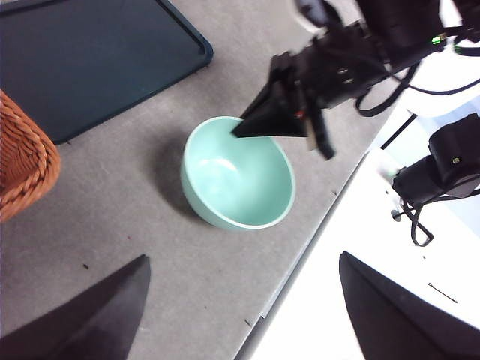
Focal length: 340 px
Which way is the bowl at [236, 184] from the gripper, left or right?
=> Left.
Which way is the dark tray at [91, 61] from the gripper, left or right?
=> Left.
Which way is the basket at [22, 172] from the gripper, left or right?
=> Left.
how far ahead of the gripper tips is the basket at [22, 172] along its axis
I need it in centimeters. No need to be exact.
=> 14 cm.
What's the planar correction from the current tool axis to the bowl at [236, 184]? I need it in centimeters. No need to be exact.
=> 1 cm left, 7 cm down.
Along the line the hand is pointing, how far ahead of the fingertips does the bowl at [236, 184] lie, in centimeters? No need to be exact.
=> 26 cm.
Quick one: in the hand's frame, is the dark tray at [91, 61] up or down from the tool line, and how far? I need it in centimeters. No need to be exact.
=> 6 cm up.
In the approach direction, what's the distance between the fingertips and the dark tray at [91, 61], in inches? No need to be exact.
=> 12 in.
